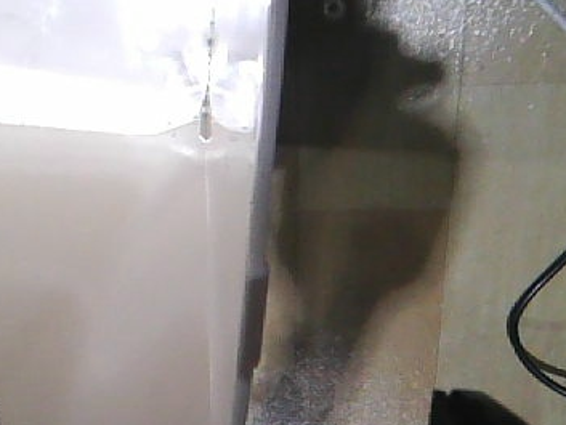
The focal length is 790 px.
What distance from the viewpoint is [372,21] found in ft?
2.045

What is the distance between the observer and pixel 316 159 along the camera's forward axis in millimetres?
647

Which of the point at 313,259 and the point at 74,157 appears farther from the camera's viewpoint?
the point at 313,259

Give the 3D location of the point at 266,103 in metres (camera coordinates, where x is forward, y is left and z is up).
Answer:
(0.217, 0.004, 0.030)

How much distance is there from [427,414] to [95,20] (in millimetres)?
441

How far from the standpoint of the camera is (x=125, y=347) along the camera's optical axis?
0.328 metres

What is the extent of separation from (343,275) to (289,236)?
5.9cm

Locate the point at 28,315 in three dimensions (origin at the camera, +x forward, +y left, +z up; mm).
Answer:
(345, 114, -46)

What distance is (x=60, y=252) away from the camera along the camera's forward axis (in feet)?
1.295

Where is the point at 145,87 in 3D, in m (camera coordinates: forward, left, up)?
(0.612, 0.107, 0.097)

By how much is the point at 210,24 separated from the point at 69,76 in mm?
115

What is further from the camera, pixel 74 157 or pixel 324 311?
pixel 324 311

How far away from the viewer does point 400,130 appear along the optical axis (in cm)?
64.7

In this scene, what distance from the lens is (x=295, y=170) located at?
0.648m

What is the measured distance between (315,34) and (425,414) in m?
0.349

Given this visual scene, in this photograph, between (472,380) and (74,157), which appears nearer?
(74,157)

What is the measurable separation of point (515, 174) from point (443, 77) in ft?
0.334

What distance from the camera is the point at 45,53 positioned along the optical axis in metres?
0.597

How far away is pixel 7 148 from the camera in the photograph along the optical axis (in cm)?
54.6

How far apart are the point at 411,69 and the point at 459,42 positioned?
41mm

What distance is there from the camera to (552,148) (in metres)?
0.659
